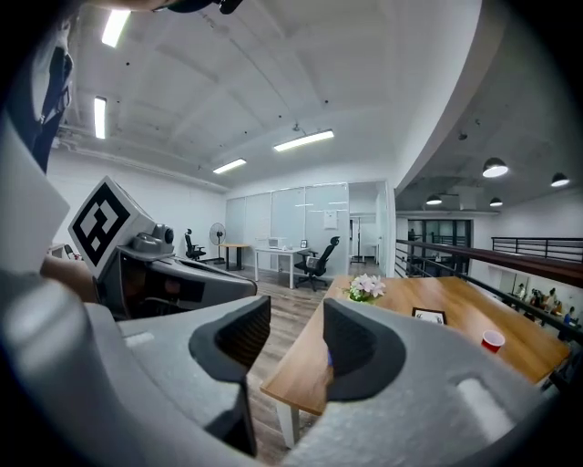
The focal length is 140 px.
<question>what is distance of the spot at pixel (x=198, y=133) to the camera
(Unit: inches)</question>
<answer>113.8in from the camera.</answer>
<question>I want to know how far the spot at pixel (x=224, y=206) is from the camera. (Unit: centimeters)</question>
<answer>Looks like 522.9cm.</answer>
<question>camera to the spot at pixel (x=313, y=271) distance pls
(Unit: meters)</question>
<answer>About 2.627m.</answer>
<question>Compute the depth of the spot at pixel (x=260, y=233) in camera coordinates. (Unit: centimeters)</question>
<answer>Looks like 429.2cm.</answer>
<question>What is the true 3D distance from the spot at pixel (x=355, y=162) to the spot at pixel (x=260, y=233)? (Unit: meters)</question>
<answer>Close to 3.372m.</answer>
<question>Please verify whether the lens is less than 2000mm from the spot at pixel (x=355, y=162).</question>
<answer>No</answer>
